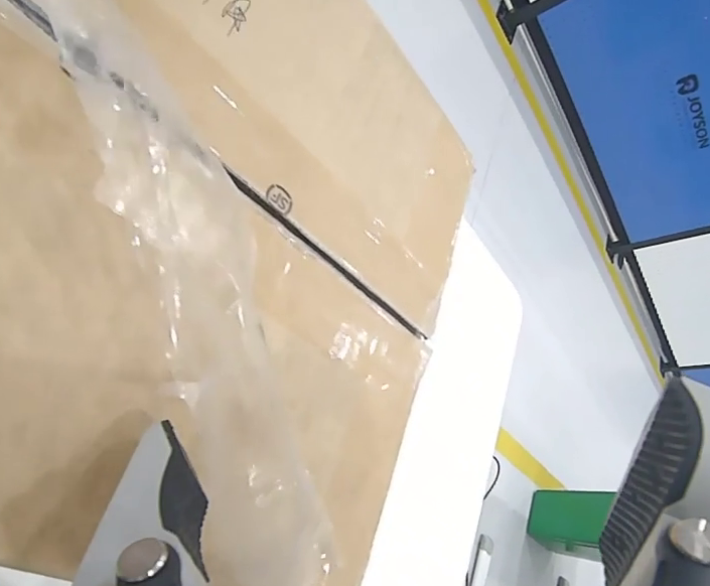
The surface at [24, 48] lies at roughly 13.4 centimeters from the camera.
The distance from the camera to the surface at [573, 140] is 248.6 centimeters.
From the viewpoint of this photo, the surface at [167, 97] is 15.8 centimeters away.
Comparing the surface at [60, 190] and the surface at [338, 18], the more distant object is the surface at [338, 18].
